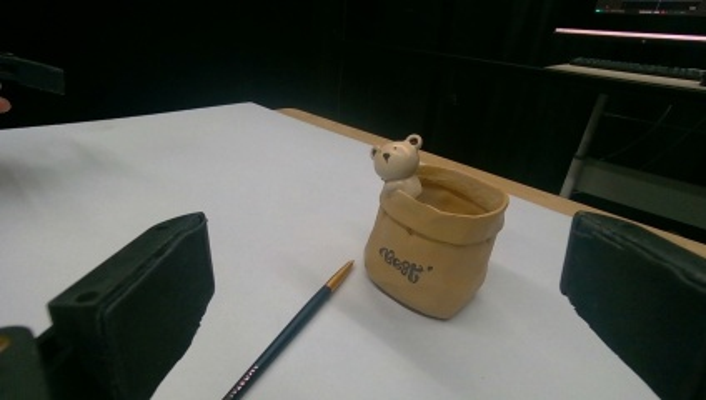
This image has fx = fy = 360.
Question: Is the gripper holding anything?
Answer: No, the gripper is open and its fingers aren't holding anything.

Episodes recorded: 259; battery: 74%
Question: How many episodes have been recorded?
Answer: 259 episodes have been recorded.

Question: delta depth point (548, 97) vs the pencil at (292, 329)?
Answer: Looks like 63.2 in.

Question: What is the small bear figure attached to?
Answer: The rim of the tan pot

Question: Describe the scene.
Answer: A tan, sack-shaped pot with a small bear figure on its rim stands on a white tabletop, with a dark, thin, pen-like item with a golden tip lying nearby. Two dark gripper fingers reach in from the left and right. The background is dark, with a keyboard and part of a lit screen at the upper right.

